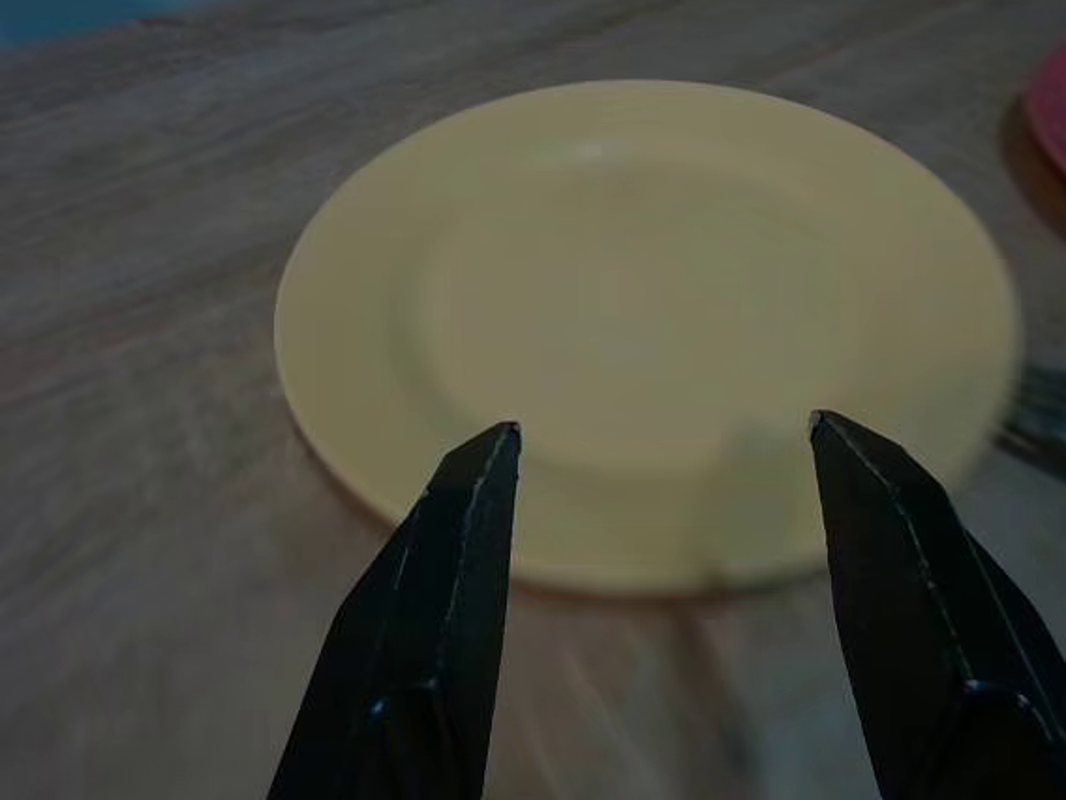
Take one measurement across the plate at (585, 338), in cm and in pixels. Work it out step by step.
Physical size ≈ 19.4 cm
Opposite edges: (274, 338), (1020, 338)
Size in the image = 1020 - 274 = 746 px
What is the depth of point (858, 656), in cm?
8.8
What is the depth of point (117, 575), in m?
0.18
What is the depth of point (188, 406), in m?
0.22
